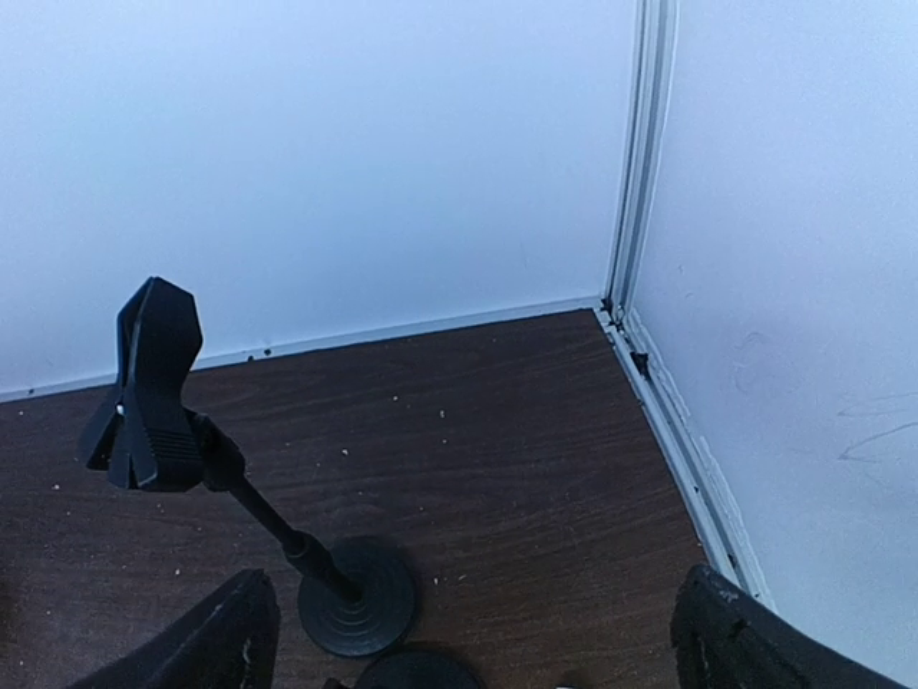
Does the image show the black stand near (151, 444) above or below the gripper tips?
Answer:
Above
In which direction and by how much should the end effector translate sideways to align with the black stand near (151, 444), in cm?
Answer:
Left 10.9 cm
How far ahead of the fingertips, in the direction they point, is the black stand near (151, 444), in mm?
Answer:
Approximately 51 mm
